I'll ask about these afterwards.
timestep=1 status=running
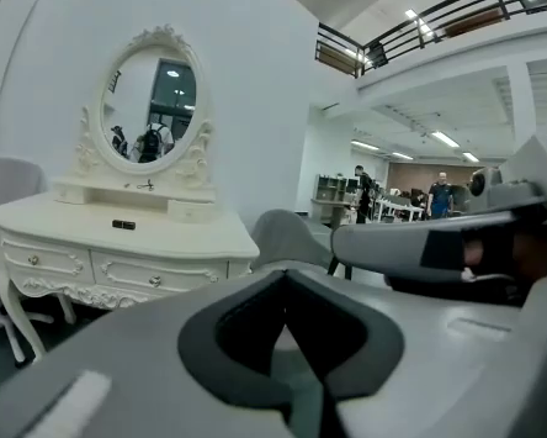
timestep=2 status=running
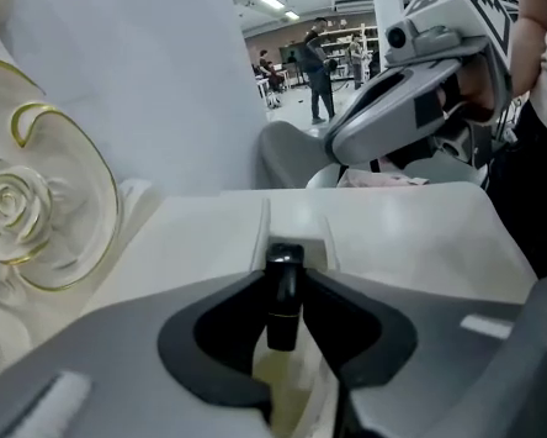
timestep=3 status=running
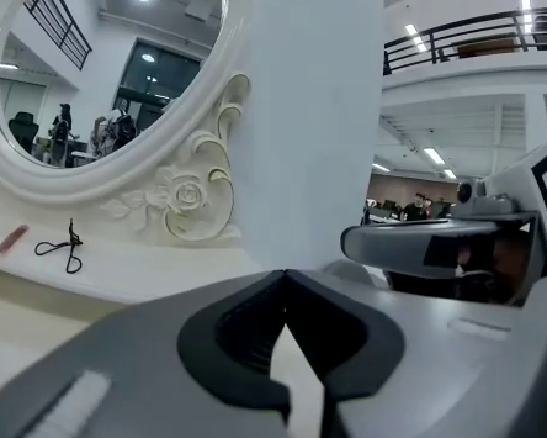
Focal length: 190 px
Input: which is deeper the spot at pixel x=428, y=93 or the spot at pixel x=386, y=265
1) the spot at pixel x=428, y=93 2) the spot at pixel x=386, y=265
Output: 1)
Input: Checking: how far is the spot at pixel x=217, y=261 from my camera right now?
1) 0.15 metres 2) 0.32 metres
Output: 2)
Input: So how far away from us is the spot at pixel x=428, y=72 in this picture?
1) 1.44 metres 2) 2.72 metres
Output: 1)
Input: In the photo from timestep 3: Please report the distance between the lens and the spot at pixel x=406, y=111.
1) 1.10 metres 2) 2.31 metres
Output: 2)
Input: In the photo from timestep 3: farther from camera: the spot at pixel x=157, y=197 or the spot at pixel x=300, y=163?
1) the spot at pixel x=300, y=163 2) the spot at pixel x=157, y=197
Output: 1)
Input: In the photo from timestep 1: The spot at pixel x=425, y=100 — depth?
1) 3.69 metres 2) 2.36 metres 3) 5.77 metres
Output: 2)
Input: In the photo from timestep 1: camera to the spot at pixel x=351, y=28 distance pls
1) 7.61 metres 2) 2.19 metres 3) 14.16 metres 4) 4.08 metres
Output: 2)
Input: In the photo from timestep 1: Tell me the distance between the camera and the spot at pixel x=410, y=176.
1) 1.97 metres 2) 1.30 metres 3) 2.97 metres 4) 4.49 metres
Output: 4)
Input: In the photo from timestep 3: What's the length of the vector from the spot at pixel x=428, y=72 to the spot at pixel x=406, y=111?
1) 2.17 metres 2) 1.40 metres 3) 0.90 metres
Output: 3)
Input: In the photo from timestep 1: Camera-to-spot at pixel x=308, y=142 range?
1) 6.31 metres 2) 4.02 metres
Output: 2)
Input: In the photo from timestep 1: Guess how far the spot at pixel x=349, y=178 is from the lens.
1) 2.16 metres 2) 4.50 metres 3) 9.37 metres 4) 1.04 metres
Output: 2)
